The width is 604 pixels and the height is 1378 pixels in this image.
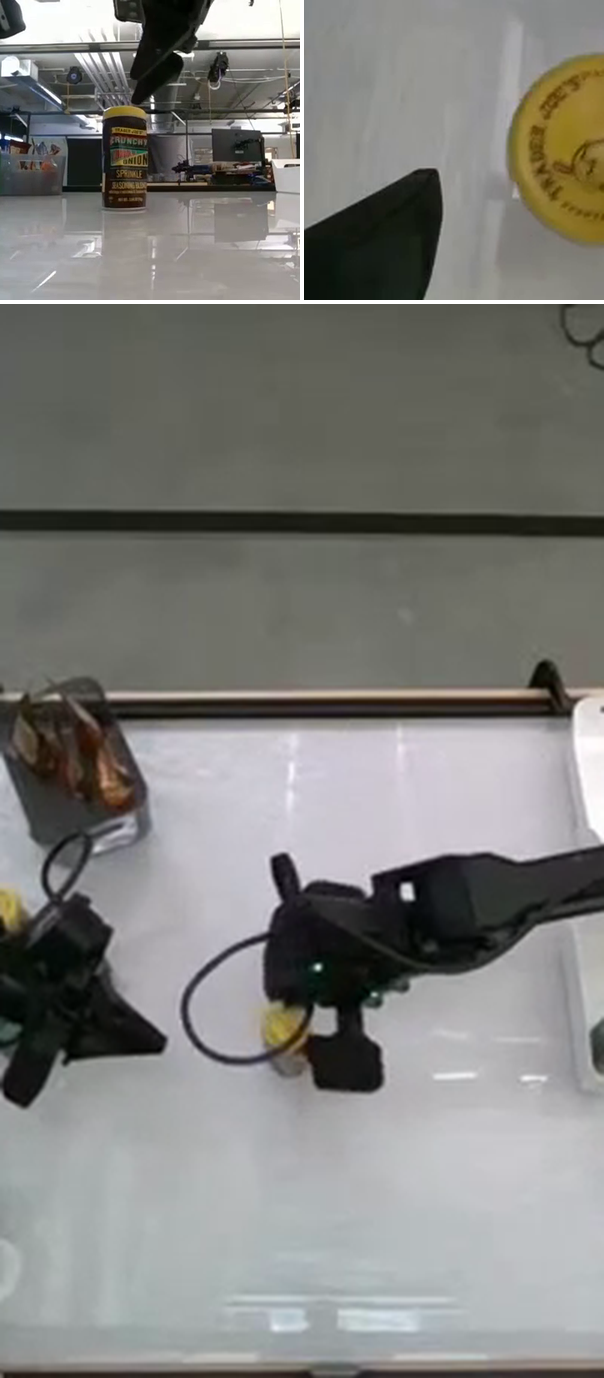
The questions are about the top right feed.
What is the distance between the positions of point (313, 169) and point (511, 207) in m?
0.093

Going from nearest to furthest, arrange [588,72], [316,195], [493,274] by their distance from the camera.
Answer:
[588,72]
[493,274]
[316,195]

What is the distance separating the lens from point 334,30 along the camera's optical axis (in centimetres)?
27.4

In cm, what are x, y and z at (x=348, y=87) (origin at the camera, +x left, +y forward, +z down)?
(4.7, 27.0, -3.0)

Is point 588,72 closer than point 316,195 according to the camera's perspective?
Yes

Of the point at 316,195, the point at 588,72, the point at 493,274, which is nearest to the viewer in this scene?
the point at 588,72

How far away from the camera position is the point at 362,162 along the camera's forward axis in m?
0.265

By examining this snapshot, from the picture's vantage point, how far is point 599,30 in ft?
0.783

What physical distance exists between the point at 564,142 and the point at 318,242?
68 millimetres

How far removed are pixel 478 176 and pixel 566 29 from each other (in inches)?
3.07

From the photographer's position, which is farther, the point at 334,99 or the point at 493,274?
the point at 334,99

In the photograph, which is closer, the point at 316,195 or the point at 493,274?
the point at 493,274

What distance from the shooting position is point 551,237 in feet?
0.784

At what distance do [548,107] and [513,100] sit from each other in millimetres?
119

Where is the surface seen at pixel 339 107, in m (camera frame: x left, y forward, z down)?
(0.051, 0.270, -0.020)

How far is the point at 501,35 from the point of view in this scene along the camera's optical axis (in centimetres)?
25.1

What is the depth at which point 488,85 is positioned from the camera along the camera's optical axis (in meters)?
0.251

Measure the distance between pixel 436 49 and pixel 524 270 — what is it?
0.356ft

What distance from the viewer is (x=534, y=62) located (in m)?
0.246

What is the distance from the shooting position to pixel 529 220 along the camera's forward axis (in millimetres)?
242

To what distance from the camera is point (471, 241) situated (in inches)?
9.79

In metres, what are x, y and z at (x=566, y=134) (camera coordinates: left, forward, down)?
(-0.027, 0.129, -0.004)
